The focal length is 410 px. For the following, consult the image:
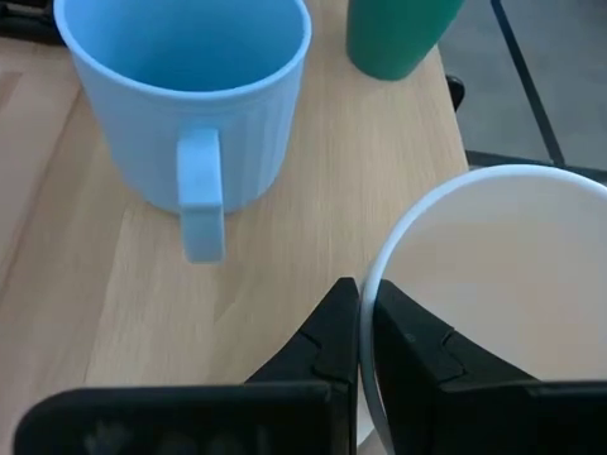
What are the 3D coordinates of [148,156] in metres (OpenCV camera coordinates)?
(-0.058, -0.027, 0.158)

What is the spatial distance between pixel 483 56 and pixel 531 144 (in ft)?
1.872

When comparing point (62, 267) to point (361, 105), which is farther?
point (62, 267)

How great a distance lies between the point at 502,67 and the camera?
197.7cm

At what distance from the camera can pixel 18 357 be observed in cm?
30.0

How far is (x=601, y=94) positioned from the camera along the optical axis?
6.636 feet

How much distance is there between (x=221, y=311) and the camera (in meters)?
0.190

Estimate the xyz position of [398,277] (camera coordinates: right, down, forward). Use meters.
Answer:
(0.032, 0.016, 0.133)

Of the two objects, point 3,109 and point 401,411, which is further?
point 3,109

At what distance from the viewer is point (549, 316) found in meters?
0.136

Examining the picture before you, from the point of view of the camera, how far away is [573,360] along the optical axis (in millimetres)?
131

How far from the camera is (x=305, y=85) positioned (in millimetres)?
269

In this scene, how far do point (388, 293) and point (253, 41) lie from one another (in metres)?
0.139

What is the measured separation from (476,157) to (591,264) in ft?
5.458

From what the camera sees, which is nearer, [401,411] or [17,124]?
[401,411]

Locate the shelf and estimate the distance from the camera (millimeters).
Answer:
[309,190], 229 millimeters

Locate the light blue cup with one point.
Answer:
(183, 87)

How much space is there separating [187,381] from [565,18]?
3.013m

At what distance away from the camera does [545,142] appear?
1756mm
